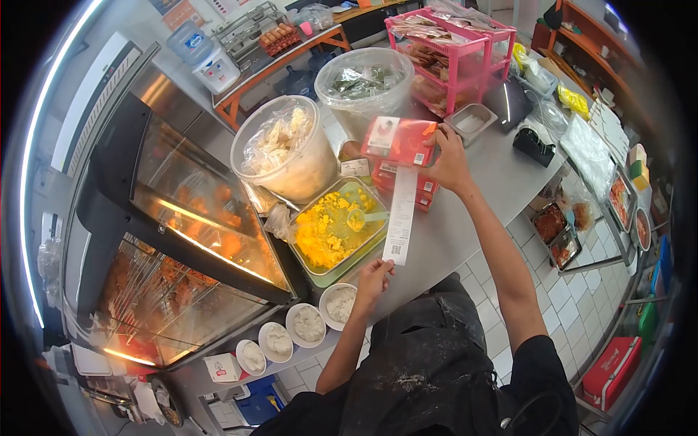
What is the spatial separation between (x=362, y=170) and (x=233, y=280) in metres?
0.49

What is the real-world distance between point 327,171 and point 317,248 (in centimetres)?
23.5

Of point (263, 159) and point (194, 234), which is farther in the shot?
point (263, 159)

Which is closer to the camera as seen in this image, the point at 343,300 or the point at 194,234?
the point at 194,234

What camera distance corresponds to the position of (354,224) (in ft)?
2.14

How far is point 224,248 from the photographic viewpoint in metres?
0.54

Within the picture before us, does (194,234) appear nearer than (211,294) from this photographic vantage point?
Yes

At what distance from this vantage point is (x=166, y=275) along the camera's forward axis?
44.8cm

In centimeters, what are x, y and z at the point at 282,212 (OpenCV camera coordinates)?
(-18.3, -3.8, 64.2)

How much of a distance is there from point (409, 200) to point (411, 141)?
0.15 m

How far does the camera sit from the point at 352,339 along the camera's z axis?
0.43 meters

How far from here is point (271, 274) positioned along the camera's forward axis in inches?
22.41

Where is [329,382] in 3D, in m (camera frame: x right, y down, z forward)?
(-0.034, 0.343, 0.399)

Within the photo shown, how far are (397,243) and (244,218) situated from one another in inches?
17.94

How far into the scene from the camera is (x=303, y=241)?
25.88 inches

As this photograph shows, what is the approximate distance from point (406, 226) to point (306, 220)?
0.32 meters

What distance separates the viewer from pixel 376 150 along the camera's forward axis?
507 mm

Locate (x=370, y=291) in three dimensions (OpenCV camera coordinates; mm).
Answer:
(54, 140, 458)

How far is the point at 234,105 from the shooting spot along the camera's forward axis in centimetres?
128.6

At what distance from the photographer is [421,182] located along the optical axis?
0.54m

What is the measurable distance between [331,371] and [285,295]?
0.729ft
